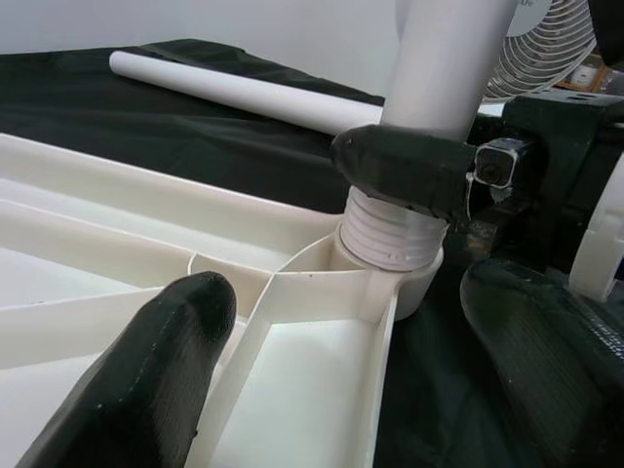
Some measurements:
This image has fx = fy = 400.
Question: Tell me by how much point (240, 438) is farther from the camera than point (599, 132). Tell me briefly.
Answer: Point (240, 438) sits 3.3 cm further back.

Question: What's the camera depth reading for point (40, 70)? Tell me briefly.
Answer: I'd say 37.9 cm.

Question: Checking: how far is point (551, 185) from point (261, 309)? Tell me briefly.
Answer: Roughly 11.9 cm in a straight line.

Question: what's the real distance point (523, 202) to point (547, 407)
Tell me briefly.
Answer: Approximately 6.7 cm.

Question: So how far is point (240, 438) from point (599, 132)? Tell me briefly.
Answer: About 15.0 cm apart.

